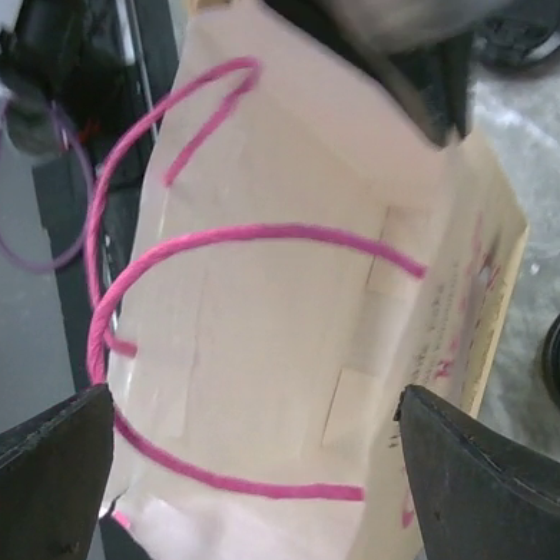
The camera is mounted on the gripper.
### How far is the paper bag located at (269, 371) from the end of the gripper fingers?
8.3 in

